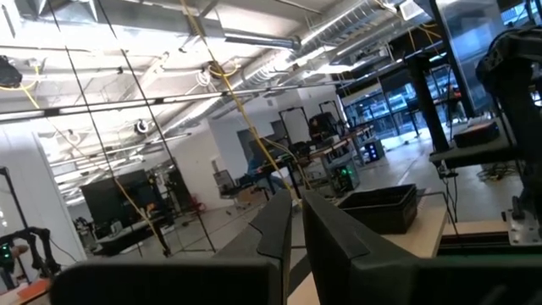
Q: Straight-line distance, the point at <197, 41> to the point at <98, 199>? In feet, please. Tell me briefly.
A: approx 6.7 feet
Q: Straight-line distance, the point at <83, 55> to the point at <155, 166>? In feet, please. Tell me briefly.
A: approx 7.5 feet
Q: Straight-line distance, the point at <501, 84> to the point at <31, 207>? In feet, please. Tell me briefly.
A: approx 15.1 feet
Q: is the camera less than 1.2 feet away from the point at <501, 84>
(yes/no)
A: no
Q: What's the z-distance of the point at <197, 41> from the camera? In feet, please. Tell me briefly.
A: It's roughly 10.6 feet from the lens.
